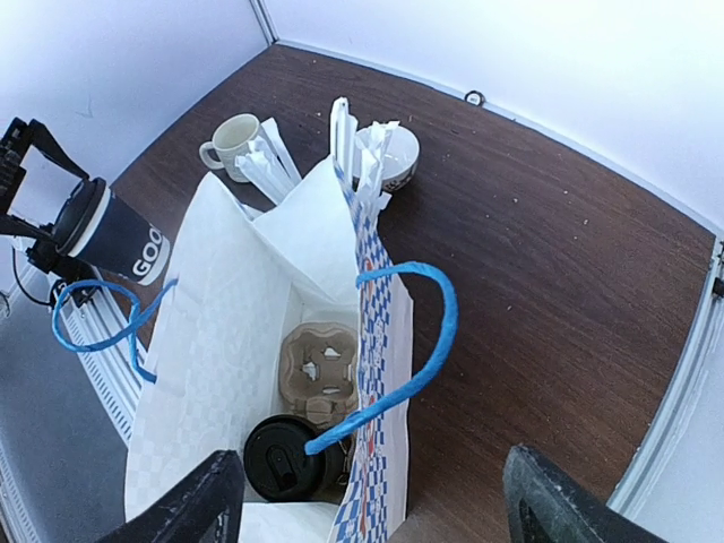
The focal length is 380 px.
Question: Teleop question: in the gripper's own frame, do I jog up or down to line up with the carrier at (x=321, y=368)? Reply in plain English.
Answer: It's down in the gripper's frame.

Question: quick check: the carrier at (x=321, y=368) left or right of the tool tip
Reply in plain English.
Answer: My answer: left.

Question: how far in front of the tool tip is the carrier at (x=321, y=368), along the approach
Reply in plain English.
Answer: Still 32.5 cm.

